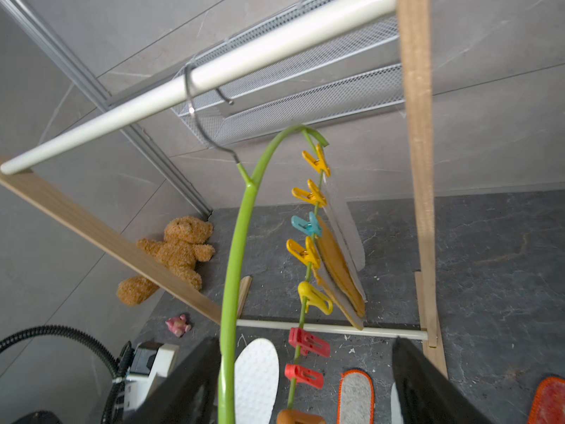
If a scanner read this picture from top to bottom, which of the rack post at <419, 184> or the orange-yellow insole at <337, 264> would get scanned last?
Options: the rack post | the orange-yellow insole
the orange-yellow insole
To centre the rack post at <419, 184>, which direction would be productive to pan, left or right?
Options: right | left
right
